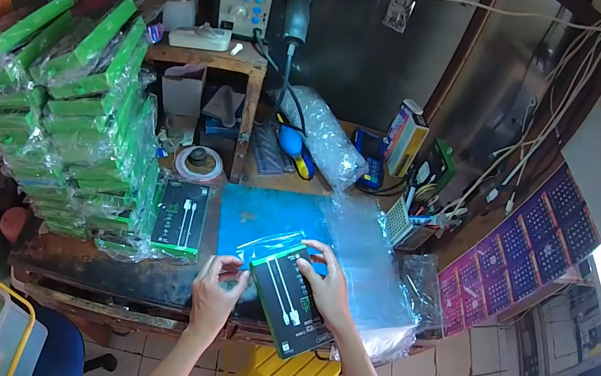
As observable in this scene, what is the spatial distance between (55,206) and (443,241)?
804 mm

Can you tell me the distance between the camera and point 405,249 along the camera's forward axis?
28.64 inches

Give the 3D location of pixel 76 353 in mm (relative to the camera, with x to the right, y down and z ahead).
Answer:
(-535, 418, 600)

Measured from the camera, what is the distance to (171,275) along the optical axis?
537 mm

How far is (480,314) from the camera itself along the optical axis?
52.9 cm

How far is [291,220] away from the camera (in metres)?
0.689

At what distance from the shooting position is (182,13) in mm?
473

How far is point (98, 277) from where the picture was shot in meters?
0.485

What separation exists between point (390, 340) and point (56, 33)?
777 mm

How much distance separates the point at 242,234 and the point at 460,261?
0.467 metres

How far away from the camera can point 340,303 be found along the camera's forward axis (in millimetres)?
454

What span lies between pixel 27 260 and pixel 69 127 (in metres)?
0.335

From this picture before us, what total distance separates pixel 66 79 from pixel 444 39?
2.606 feet

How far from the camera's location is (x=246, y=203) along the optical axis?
68.0 centimetres

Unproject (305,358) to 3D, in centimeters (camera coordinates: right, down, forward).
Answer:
(3.6, 47.0, 83.5)

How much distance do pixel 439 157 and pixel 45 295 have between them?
89.4cm

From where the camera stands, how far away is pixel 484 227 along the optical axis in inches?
22.98

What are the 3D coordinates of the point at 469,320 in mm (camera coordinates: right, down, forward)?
(351, 242, 549)
